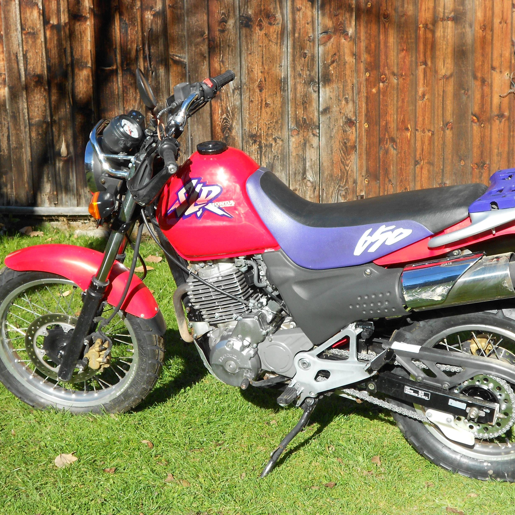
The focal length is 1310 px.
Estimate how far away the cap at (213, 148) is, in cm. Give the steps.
Endpoints: (196, 148), (227, 146)
Physical span ~ 9.4 cm
Span in pixels = sqrt((227 - 196)**2 + (148 - 146)**2) = 31 px
Depth = focal length * physical span / span in pixels = 1310 * 9.4 / 31 = 397.2 cm
